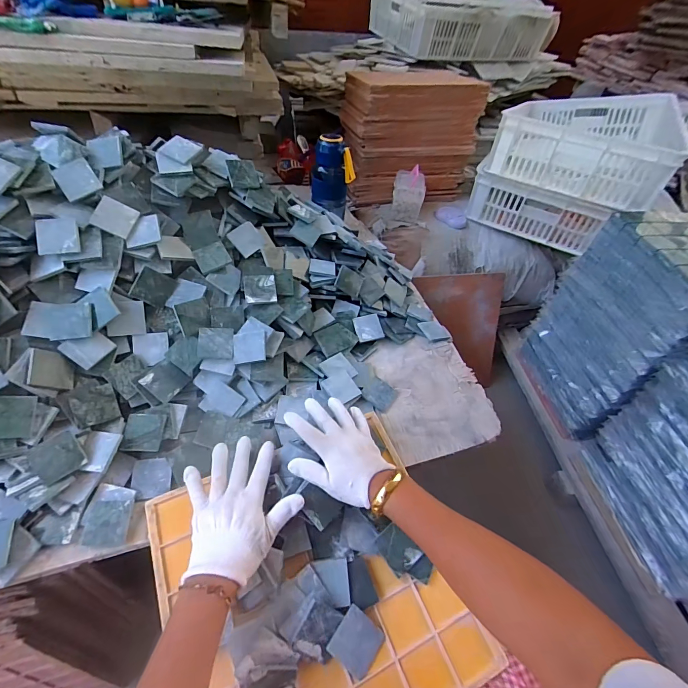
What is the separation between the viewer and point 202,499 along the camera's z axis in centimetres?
42.6

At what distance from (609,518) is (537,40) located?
1624mm

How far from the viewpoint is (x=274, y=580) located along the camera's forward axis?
39.3 centimetres

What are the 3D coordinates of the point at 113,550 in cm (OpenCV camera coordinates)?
(-28.4, 25.5, 44.0)

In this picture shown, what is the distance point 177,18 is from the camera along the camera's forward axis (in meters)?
0.75

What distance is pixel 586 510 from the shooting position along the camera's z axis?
98.1 centimetres

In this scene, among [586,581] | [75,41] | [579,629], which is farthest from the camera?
[586,581]

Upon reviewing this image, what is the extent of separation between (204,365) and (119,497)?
20.1 cm

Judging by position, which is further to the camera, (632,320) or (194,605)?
(632,320)

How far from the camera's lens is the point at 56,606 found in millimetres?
556

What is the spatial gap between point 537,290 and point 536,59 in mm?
956

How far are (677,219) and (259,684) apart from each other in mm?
1109

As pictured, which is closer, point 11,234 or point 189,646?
point 189,646

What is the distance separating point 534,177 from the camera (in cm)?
94.9

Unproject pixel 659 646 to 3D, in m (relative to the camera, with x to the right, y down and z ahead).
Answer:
(0.668, 0.640, 0.755)

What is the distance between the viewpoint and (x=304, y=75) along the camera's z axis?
1298 millimetres

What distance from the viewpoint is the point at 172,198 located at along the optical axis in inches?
22.45

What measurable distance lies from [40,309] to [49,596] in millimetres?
440

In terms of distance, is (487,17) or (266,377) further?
(487,17)

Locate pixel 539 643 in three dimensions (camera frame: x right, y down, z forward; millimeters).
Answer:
(161, 247, 294)

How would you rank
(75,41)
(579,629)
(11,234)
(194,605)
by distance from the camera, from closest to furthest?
(579,629), (194,605), (11,234), (75,41)

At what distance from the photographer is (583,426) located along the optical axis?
3.416ft

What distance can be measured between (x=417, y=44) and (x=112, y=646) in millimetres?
1802
